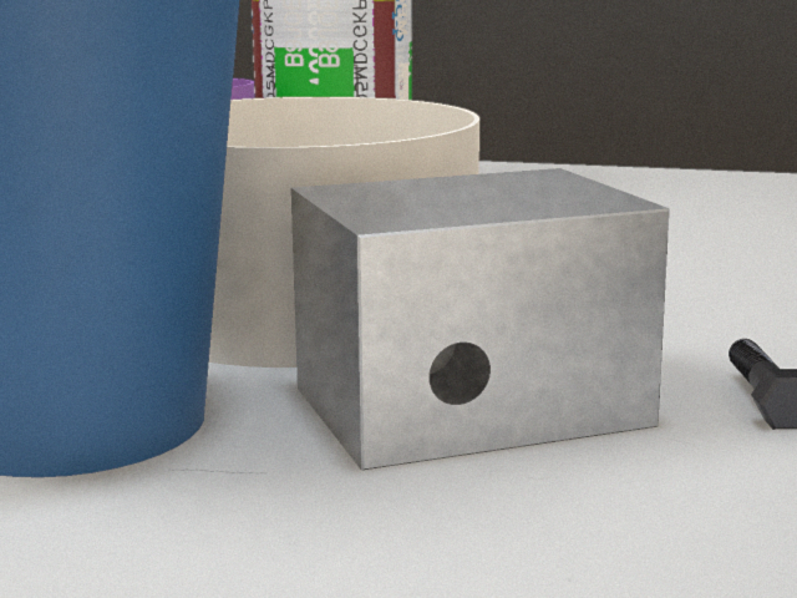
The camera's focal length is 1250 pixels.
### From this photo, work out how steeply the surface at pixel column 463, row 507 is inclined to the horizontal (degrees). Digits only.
0

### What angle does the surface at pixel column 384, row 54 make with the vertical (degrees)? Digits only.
0

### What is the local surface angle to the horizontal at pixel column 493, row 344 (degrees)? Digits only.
90

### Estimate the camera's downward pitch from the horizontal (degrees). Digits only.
16

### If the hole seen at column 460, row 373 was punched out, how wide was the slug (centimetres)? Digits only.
1.4

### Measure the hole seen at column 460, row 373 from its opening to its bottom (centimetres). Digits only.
2.1

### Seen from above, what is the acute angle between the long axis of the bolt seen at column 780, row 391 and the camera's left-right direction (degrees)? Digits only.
88

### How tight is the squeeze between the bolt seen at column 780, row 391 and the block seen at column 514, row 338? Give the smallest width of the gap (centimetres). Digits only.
2.2

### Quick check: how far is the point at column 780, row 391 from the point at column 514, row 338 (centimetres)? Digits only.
6.4

